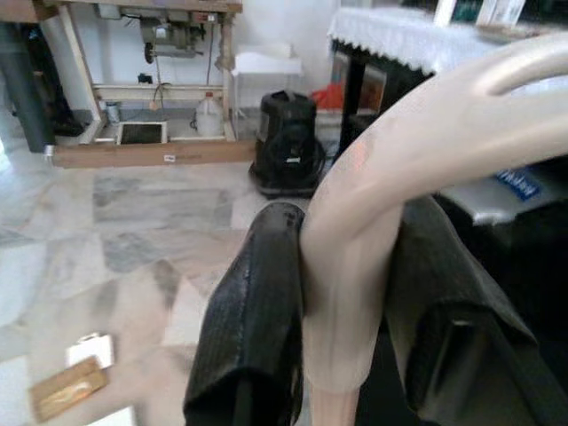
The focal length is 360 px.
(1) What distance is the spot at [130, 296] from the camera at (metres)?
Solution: I'd say 1.042 m.
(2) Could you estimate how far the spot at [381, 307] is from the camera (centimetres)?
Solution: 8.1 cm.
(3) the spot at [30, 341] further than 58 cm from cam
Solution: yes
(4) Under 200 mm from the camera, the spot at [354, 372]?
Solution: yes
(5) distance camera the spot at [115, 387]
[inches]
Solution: Approximately 32.5 in.
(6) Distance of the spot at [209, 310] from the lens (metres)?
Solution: Its depth is about 0.065 m.
